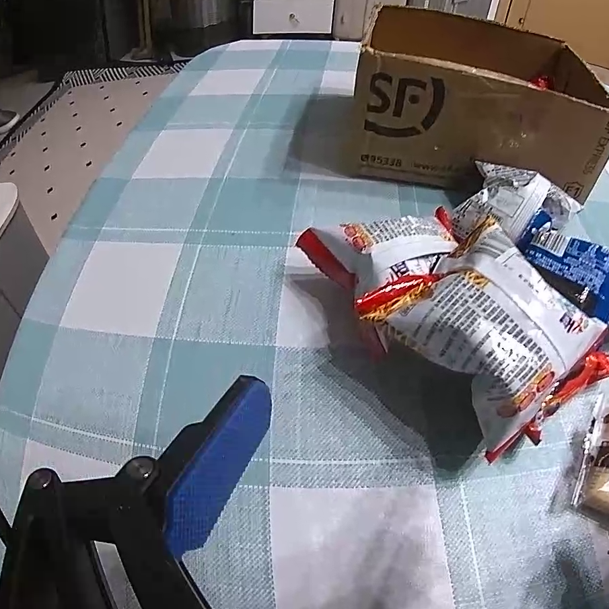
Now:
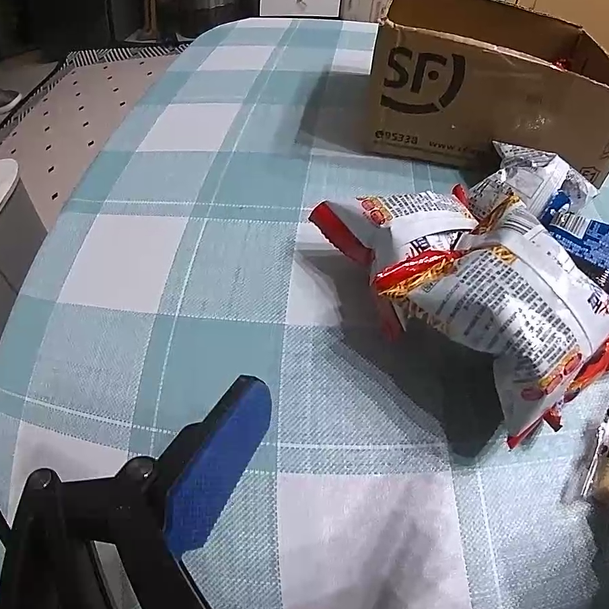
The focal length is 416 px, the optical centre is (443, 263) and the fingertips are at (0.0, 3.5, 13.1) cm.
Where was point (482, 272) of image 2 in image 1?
[456, 297]
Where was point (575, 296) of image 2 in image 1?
[546, 316]
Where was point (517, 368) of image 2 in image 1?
[492, 387]
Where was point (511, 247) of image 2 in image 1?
[483, 272]
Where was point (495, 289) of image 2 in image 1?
[468, 313]
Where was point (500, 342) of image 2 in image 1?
[473, 363]
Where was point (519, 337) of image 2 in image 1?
[491, 358]
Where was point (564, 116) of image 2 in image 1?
[545, 134]
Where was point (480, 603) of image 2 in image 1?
out of view
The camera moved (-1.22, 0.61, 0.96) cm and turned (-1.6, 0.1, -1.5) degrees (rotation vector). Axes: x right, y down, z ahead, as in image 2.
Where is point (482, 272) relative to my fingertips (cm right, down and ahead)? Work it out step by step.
Same point in image 1: (456, 297)
Lens distortion: small
Without the rotation = (456, 297) rotated by (1.6, -0.1, 1.5) degrees = (455, 286)
Shift in x = 455 − 482 = -27 px
Pixels from centre = 455 − 443 = 12 px
Depth = (focal length × move right − pixels from centre × move ahead) ÷ shift = (416 × (-1.22) − 12 × 0.96) ÷ (-27) = (-507.52 − 11.52) ÷ (-27) = -519.04 ÷ (-27) = 19.2 cm
Right of the camera = (x − centre x) × depth ÷ focal length = (482 − 443) × 19.2 ÷ 416 = 1.8 cm
Down from the camera = (y − centre y) × depth ÷ focal length = (272 − 263) × 19.2 ÷ 416 = 0.4 cm
From the fingertips = (right, down, depth) − fingertips = (1.8, 0.4, 19.2) − (0.0, 3.5, 13.1) = (1.8, -3.1, 6.1) cm
Between the fingers? no
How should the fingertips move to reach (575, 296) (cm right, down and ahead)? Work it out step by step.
Same point in image 1: (546, 316)
Lens distortion: small
Without the rotation = (546, 316) rotated by (1.6, -0.1, 1.5) degrees = (544, 307)
Shift in x = 544 − 575 = -31 px
Pixels from centre = 544 − 443 = 101 px
Depth = (focal length × move right − pixels from centre × move ahead) ÷ shift = (416 × (-1.22) − 101 × 0.96) ÷ (-31) = (-507.52 − 96.96) ÷ (-31) = -604.48 ÷ (-31) = 19.5 cm
Right of the camera ≈ 6.4 cm
Down from the camera ≈ 1.6 cm
From the fingertips = (right, down, depth) − fingertips = (6.4, 1.6, 19.5) − (0.0, 3.5, 13.1) = (6.4, -1.9, 6.4) cm
Between the fingers? no
